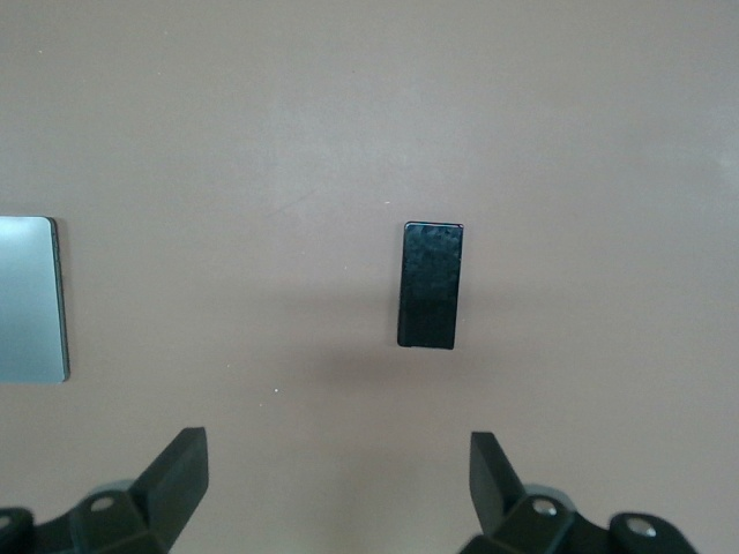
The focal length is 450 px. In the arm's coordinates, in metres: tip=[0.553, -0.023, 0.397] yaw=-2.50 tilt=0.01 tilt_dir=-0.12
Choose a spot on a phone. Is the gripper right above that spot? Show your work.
Phone: at (432, 245)
Spot straight below the gripper: (362, 291)
Offset right in the image ≈ 0.086 m
Offset up in the image ≈ 0.057 m
Image right, in the arm's axes = (cos(yaw), sin(yaw)) = (cos(-2.50), sin(-2.50)) = (-0.801, -0.598)
Image up, in the arm's axes = (-sin(yaw), cos(yaw)) = (0.598, -0.801)
Move = offset right * image right + offset up * image up = 0.086 * (-0.801, -0.598) + 0.057 * (0.598, -0.801) = (-0.035, -0.097) m
Target = tip + move = (0.553, -0.023) + (-0.035, -0.097) = (0.518, -0.120) m
Length of the move = sqrt((-0.035)^2 + (-0.097)^2) = 0.103 m
Lined up (within 0.02 m)? 0.103 >= 0.02, so no
